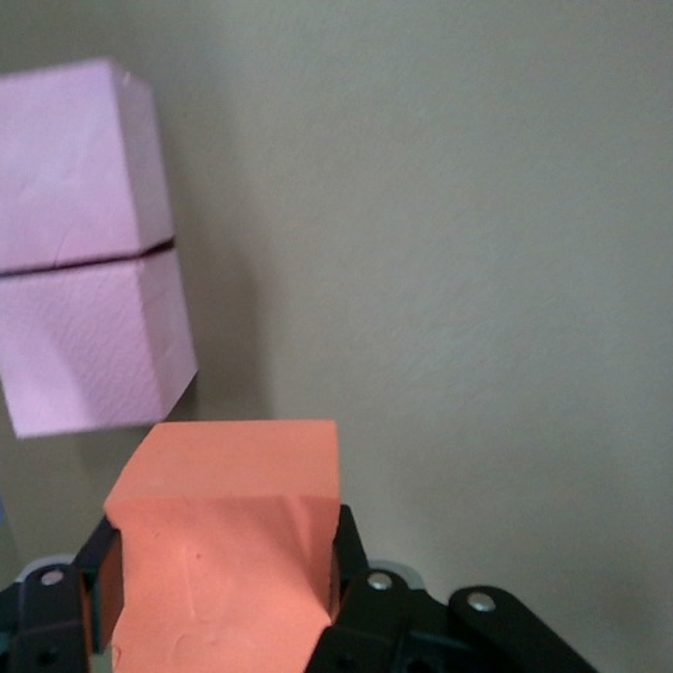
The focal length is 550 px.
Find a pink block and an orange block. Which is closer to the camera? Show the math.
Pink block: at (56, 143), depth ≈ 18.3 cm
Orange block: at (225, 505), depth ≈ 13.4 cm
Depths: 13.4 < 18.3
Closer: orange block
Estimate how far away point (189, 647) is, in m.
0.141
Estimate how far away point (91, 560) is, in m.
0.125
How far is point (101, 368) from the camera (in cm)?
19.9
